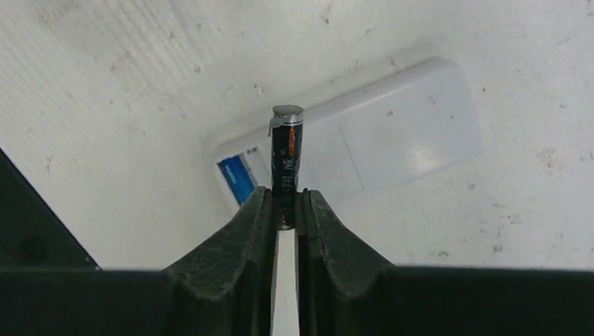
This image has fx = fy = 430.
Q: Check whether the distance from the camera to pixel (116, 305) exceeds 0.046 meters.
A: No
